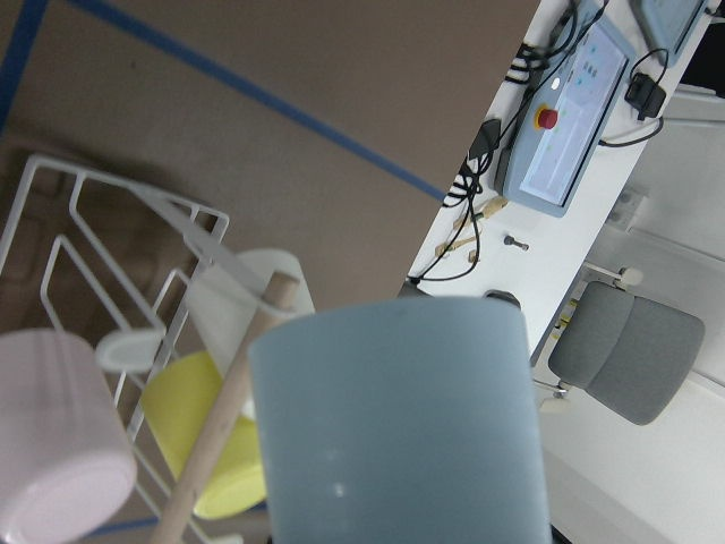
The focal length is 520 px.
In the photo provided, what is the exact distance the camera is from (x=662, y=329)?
1892mm

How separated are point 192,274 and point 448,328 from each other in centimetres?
33.0

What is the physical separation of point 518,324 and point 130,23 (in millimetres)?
297

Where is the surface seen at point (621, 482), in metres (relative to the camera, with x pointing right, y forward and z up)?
(1.045, 2.122, -0.860)

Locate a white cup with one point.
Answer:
[244,302]

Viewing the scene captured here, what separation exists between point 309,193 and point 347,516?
1.197ft

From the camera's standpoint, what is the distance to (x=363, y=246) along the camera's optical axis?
0.516 meters

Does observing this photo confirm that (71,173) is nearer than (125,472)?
No

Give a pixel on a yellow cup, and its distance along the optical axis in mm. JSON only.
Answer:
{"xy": [240, 475], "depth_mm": 287}

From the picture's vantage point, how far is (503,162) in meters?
0.767

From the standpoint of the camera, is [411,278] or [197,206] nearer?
[197,206]

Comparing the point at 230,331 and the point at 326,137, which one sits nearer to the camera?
the point at 230,331

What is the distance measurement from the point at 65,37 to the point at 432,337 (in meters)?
0.293

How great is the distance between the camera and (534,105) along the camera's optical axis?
2.388ft

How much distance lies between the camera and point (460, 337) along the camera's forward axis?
0.107 metres

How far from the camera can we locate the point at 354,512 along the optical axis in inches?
3.93

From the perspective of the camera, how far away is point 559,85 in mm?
748

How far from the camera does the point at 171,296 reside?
396 mm

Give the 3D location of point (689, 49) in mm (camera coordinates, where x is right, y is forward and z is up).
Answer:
(643, 1029, 437)
